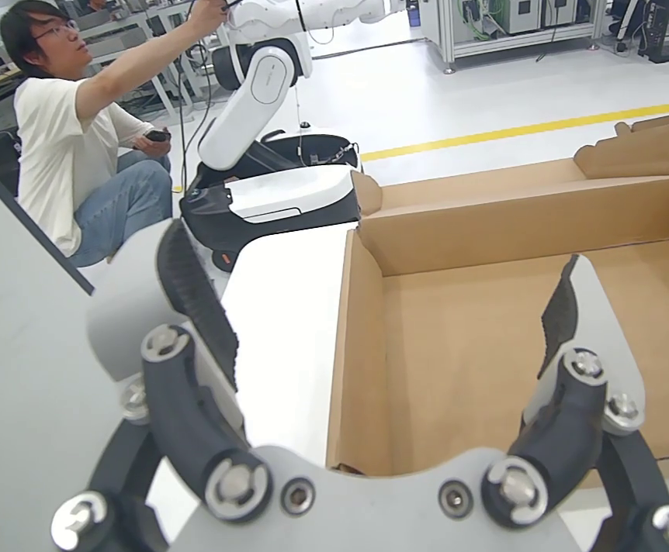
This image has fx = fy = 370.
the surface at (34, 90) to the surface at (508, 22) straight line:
2.95 metres
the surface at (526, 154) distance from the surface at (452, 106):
0.77 metres
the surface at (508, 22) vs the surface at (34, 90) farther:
the surface at (508, 22)
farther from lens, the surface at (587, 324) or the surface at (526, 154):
the surface at (526, 154)
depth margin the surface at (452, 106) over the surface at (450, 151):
0.36 metres
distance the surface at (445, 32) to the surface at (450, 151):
1.34 metres
